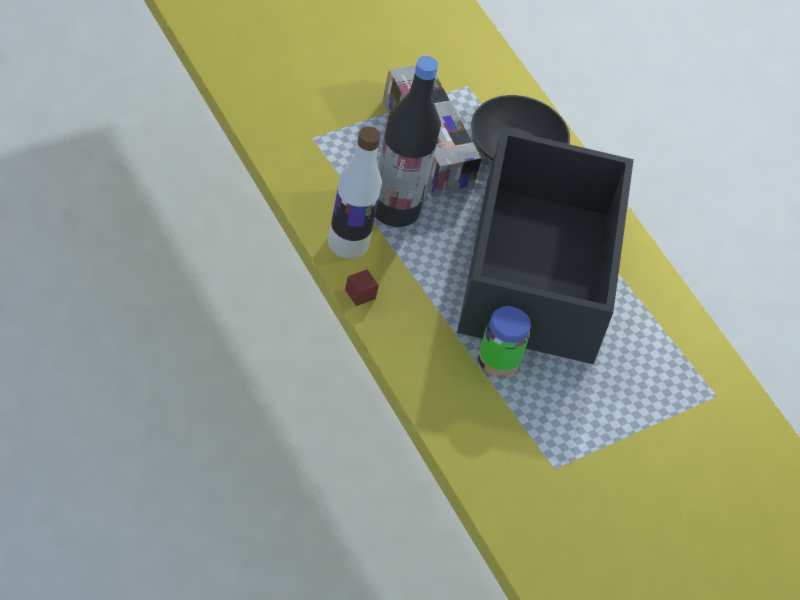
Point (349, 249) sits 9 feet from the camera.
Relative to the camera, the block at (361, 287) sits at a depth of 9 feet.
The distance from the camera to the jar at (504, 341) is 9 feet.
By my estimate, the bottle at (409, 149) is 9 feet from the camera.
Measured in 3D, the distance from the bottle at (409, 149) to the jar at (504, 341) is 1 foot.
The distance separating point (349, 249) and point (697, 534) is roughly 2 feet.
The camera sees point (734, 519) at a depth of 9 feet.
From where the picture was taken, point (697, 534) is about 9 feet away.
